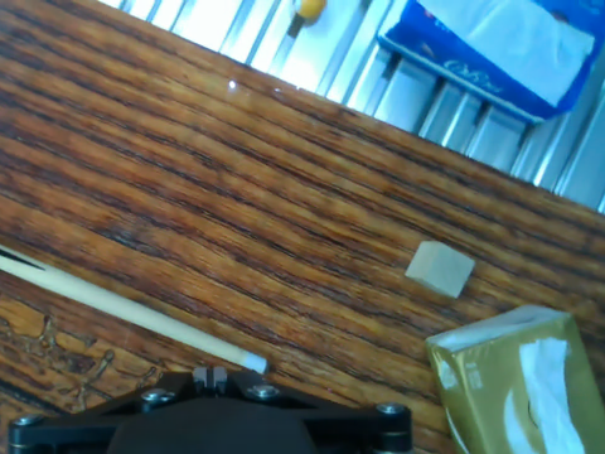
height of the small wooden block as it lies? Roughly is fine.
3 centimeters
